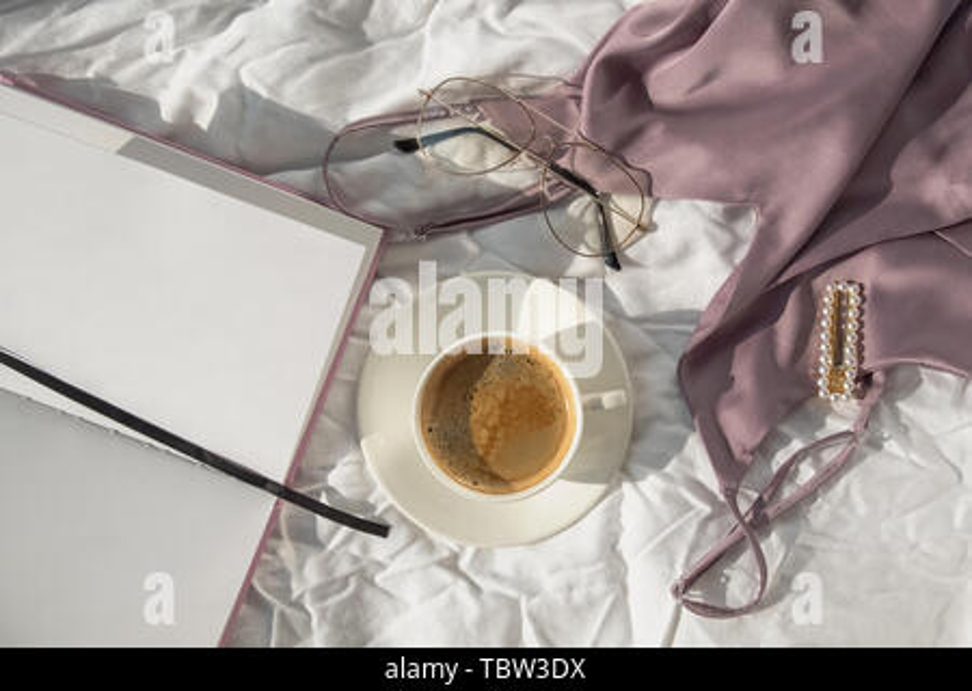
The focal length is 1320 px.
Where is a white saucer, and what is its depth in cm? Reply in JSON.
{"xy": [471, 512], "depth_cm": 69.9}
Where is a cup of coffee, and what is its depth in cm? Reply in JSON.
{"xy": [500, 417], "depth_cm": 70.3}
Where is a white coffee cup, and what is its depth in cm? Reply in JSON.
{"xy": [573, 394], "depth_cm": 67.2}
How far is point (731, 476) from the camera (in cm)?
70.1
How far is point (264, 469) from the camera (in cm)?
68.2
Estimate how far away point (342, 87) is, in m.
0.730
